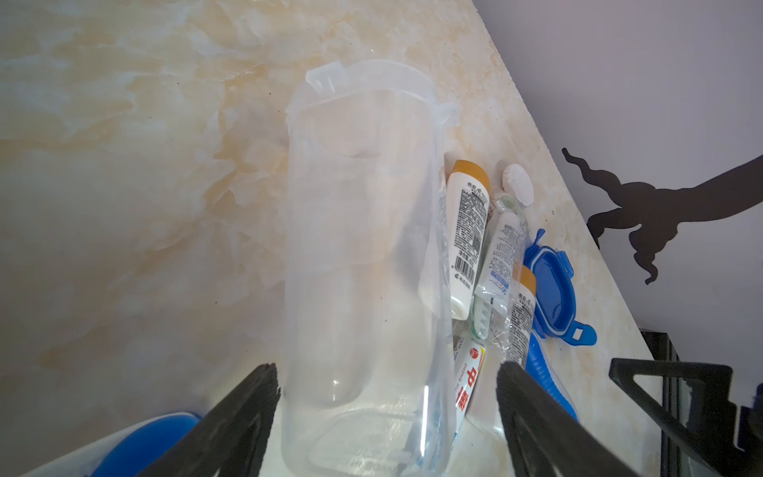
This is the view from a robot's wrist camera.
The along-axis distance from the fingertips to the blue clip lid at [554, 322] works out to 15 cm.
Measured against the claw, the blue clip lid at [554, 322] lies right.
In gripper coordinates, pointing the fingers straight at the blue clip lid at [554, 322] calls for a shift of 18 cm right and 13 cm down.
